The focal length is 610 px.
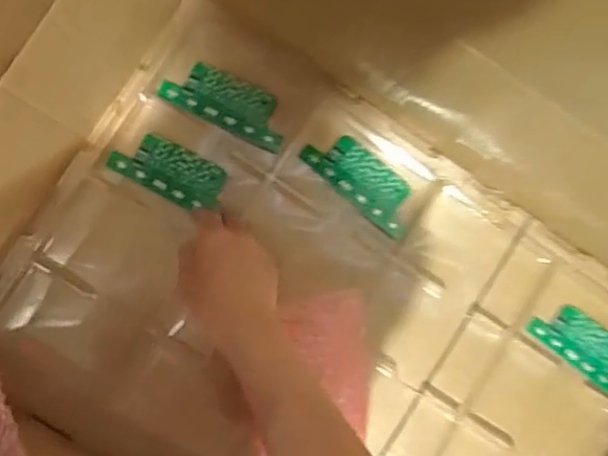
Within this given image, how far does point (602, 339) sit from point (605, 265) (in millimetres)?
91

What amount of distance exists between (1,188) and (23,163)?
2.8 cm

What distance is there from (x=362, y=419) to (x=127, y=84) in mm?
417

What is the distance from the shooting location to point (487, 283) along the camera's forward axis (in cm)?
67.9

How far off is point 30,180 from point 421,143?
39.9cm

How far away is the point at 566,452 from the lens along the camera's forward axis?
2.272 ft

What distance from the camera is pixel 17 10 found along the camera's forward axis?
1.189ft

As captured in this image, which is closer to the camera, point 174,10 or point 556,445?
point 174,10

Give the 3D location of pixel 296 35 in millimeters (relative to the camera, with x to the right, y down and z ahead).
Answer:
(-7, -188, 595)

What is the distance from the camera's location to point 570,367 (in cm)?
68.9

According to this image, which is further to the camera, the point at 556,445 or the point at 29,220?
the point at 556,445

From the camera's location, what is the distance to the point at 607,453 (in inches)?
26.68

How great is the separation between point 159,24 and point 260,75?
0.176 m

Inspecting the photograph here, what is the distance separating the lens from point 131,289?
0.991 m

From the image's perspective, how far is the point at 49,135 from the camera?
544mm

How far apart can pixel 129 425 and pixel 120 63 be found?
37.6 centimetres

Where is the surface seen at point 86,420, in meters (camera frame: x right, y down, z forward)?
(-0.231, 0.205, 0.650)

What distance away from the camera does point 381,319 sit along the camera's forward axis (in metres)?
0.640

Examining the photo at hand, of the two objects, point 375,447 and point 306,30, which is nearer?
point 306,30

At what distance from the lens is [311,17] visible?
0.586m

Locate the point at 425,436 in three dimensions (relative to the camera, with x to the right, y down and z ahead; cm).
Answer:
(13.2, 22.7, 66.6)
